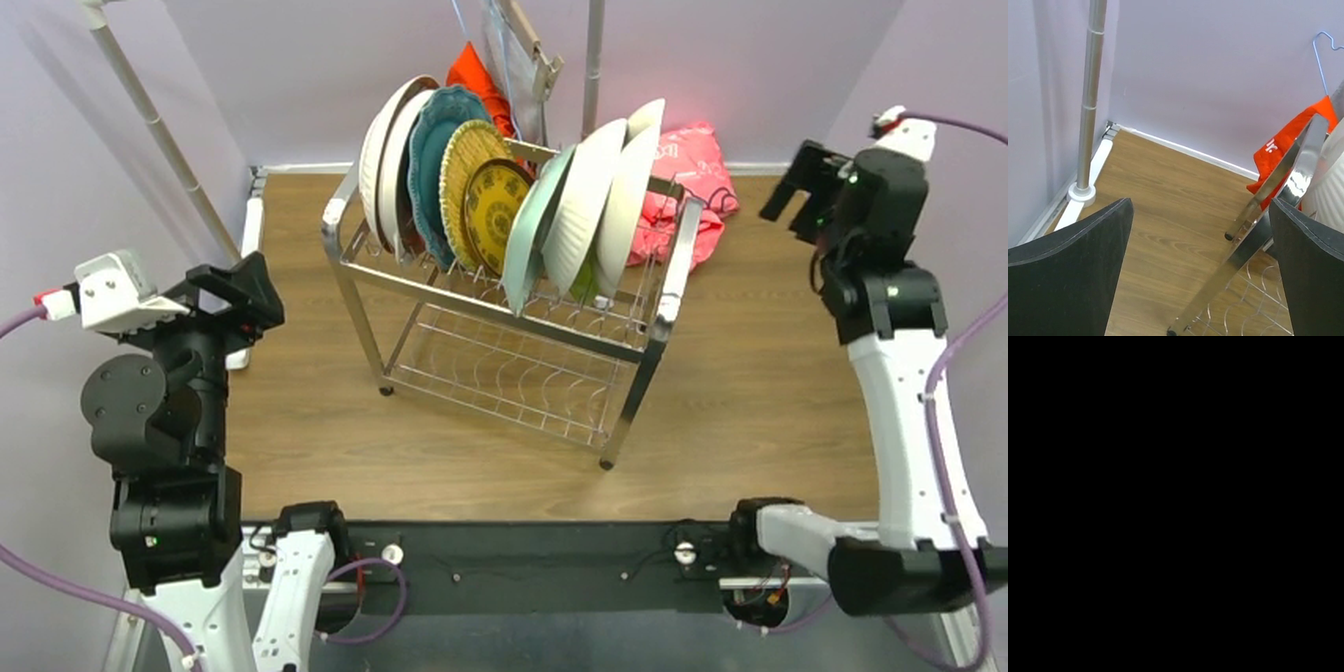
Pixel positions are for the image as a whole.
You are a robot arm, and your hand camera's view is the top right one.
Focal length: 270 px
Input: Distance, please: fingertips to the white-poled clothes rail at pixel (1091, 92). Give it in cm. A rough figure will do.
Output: 36 cm.
